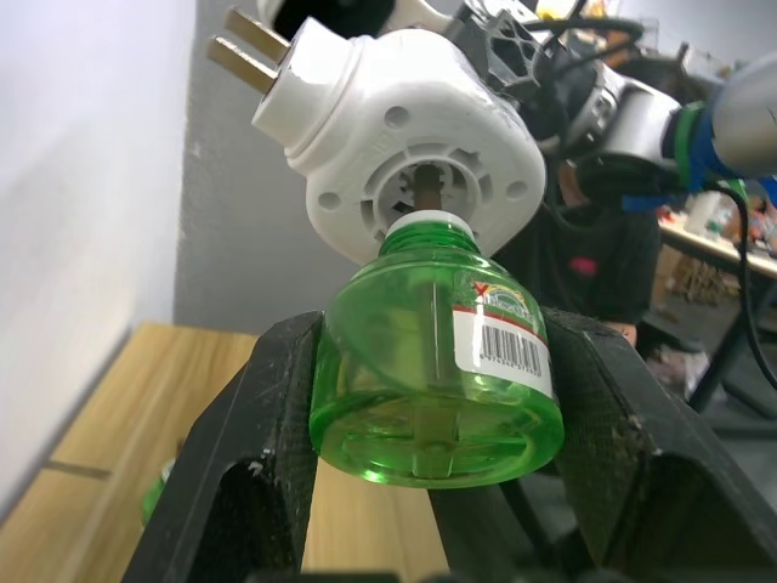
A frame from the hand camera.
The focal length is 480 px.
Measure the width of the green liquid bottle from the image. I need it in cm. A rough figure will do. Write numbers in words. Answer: four centimetres
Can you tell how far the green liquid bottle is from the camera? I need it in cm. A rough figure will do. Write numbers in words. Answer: seven centimetres
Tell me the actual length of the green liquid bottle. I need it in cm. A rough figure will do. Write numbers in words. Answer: six centimetres
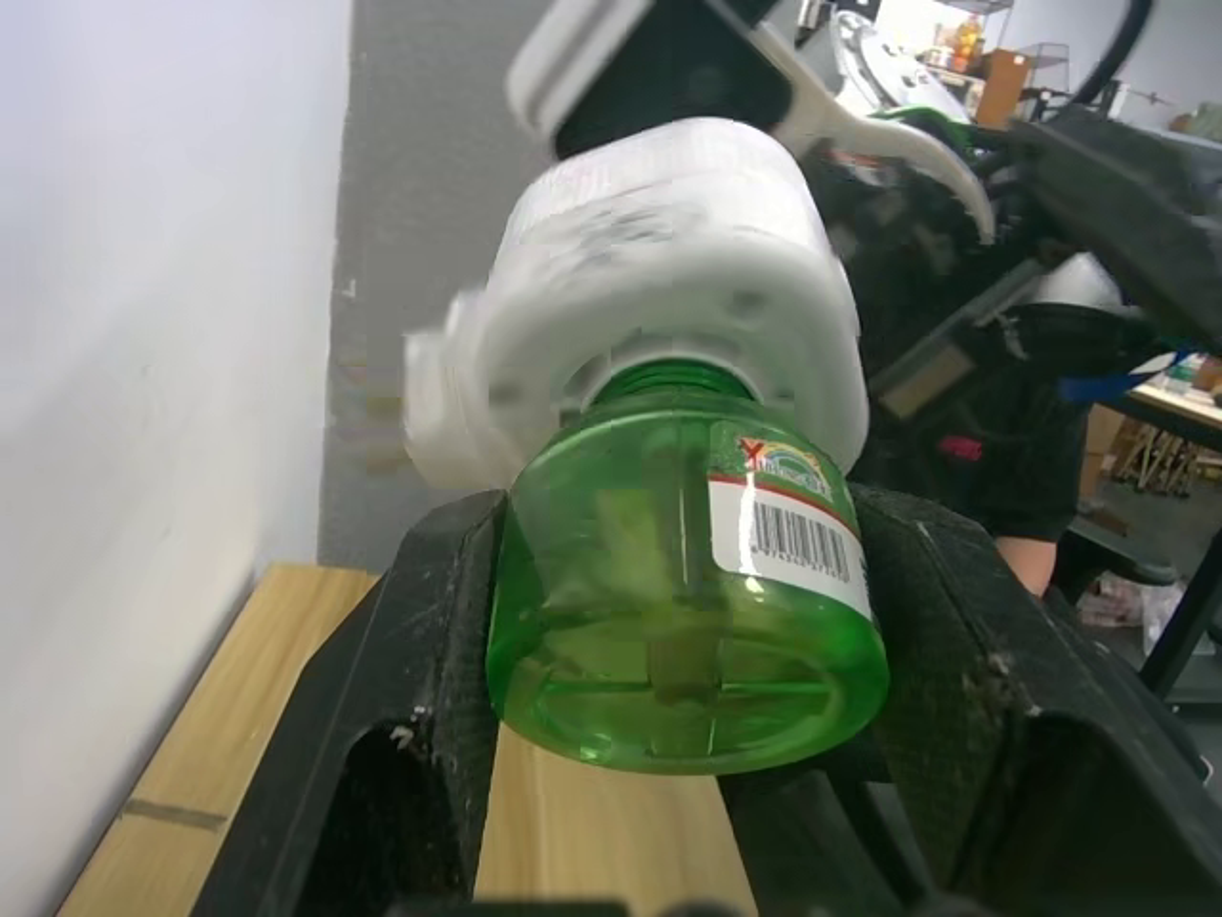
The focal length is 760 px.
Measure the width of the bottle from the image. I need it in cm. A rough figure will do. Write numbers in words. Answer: four centimetres
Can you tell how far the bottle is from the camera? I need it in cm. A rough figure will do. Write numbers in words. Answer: seven centimetres
